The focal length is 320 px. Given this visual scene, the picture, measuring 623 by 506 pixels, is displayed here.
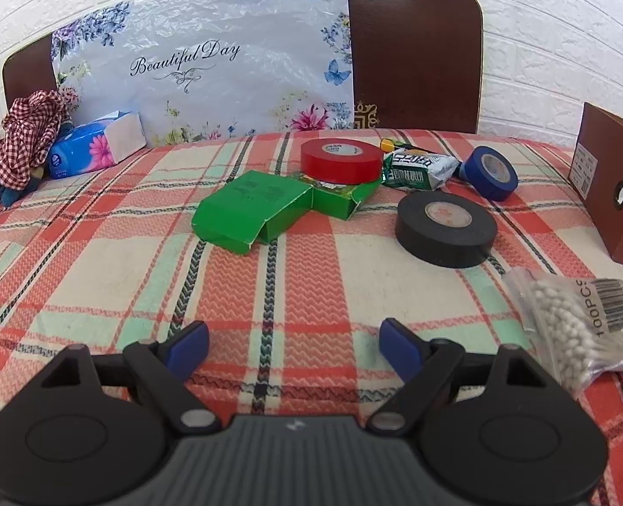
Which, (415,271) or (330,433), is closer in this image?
(330,433)

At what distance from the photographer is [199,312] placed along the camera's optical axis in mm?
166

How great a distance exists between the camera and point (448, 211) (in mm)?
222

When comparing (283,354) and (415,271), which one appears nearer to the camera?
(283,354)

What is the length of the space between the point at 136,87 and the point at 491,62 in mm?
570

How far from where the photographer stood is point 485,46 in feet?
1.27

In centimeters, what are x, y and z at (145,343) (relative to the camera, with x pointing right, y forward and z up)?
(-5.6, 9.6, -3.1)

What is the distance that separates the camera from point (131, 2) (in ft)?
1.02

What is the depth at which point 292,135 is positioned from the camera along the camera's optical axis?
408 millimetres

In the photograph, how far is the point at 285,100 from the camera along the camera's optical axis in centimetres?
42.5

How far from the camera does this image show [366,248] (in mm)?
214

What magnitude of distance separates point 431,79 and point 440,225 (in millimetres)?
325

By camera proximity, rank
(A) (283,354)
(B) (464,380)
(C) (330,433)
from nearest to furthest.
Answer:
(C) (330,433)
(B) (464,380)
(A) (283,354)

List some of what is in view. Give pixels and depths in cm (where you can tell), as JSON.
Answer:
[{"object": "red tape roll", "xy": [341, 159], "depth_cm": 24.9}, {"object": "snack packet", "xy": [413, 169], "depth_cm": 26.5}, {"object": "blue tape roll", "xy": [491, 172], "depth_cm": 27.2}, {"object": "tissue pack", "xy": [94, 145], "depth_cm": 34.7}, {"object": "swab bag", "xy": [583, 321]}, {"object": "open green carton", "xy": [249, 213], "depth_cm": 21.0}]

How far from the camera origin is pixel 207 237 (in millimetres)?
216

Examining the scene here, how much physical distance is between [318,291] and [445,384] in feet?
0.37

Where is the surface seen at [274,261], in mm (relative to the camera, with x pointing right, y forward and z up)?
(-23, 203, -5)

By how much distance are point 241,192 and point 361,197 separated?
0.09 metres
